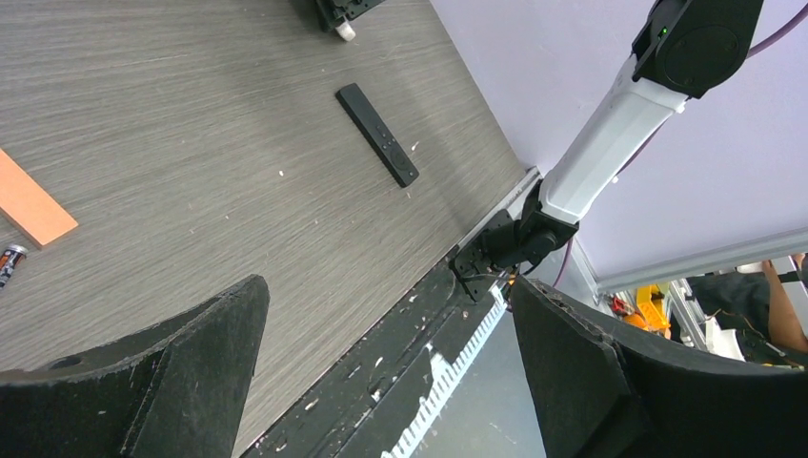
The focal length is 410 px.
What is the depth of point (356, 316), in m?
0.439
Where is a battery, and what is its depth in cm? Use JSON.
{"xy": [15, 253], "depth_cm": 26.3}
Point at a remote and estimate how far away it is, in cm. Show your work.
Position in the image: (352, 97)
Edges: (344, 87), (412, 182)
Span in the image = √((412 − 344)² + (182 − 87)²) = 117 px
Actual span ≈ 15.0 cm
Distance from the camera = focal length × actual span / span in the image = 410 × 15.0 / 117 = 52.6 cm
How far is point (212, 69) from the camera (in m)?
0.416
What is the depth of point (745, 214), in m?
0.693
